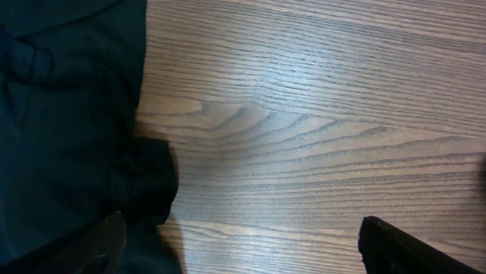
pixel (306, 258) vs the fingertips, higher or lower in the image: Lower.
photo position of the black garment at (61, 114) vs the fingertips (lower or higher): Higher.
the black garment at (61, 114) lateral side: Left.
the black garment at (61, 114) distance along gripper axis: 11.4 cm.
